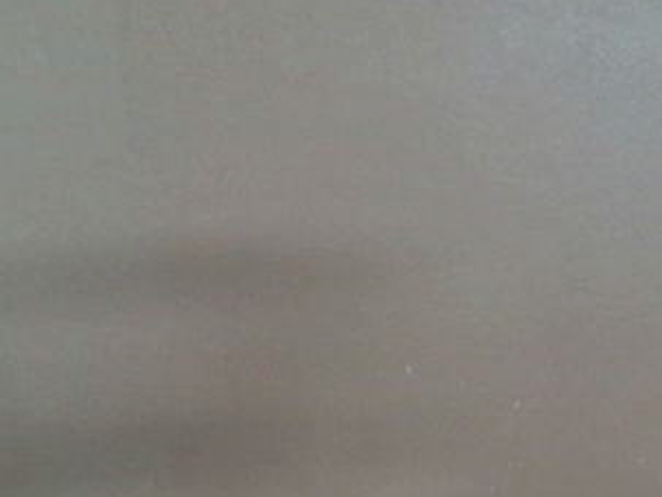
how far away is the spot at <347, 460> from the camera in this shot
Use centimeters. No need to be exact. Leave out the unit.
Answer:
47
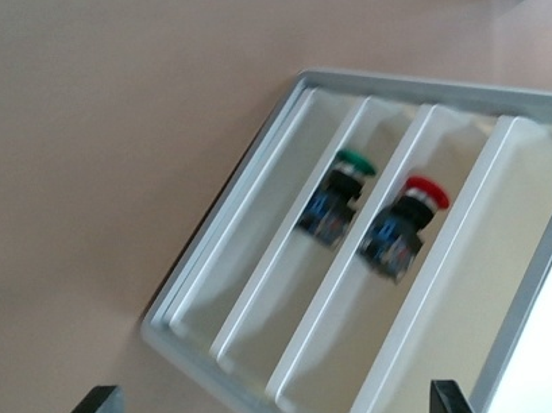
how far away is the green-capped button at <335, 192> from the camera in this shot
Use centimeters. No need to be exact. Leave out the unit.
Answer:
42
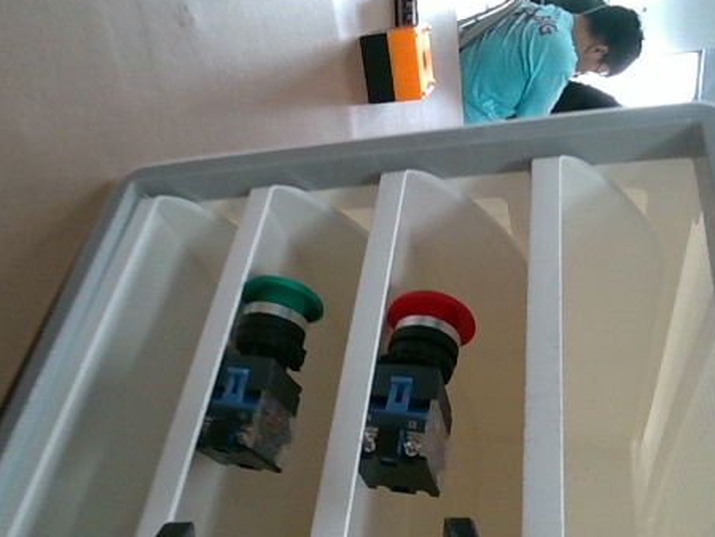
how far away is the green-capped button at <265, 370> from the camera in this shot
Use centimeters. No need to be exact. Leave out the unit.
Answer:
24
